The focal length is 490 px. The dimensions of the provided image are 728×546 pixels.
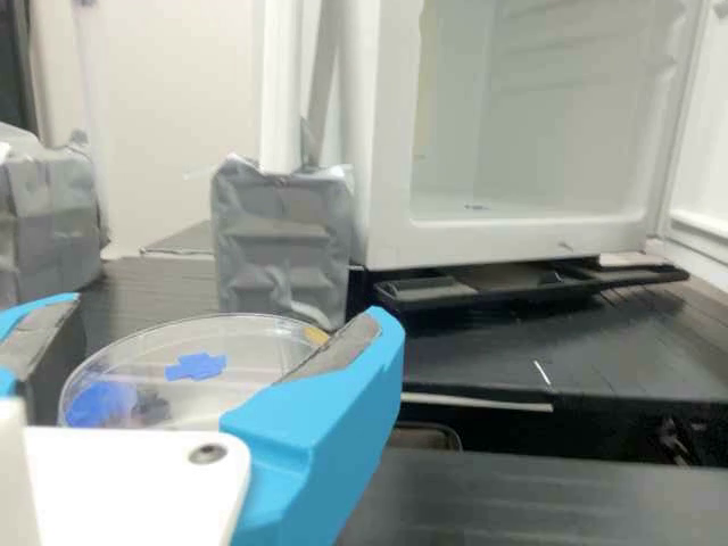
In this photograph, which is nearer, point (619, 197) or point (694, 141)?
point (694, 141)

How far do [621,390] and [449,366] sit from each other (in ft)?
0.319

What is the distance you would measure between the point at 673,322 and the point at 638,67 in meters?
0.254

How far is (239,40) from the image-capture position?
111.3 centimetres

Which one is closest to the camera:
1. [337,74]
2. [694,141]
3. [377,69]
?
[377,69]

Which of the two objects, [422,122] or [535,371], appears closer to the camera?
[535,371]

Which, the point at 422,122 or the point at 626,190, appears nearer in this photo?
the point at 626,190

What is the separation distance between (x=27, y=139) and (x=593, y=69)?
552 millimetres

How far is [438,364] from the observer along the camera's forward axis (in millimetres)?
313

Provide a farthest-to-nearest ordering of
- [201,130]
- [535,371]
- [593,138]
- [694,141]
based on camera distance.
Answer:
[201,130] > [593,138] > [694,141] > [535,371]

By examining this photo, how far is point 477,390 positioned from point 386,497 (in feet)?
0.380

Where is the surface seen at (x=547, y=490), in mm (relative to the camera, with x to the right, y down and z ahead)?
(70, 86, 196)

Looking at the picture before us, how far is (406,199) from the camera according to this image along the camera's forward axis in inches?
14.60

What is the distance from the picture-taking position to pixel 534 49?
1.990ft

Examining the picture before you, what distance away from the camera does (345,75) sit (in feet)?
1.240

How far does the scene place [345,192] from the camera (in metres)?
0.338

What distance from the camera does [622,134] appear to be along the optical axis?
50.2 centimetres

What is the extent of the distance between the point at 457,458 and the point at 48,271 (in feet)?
1.185

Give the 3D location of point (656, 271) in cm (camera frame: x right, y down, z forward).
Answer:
(27.6, -0.1, 47.9)

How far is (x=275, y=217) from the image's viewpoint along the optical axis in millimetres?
335

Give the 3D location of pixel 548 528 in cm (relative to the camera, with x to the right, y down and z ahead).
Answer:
(6.4, 9.1, 17.7)

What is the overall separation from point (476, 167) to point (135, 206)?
912mm

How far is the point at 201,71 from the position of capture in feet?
3.738
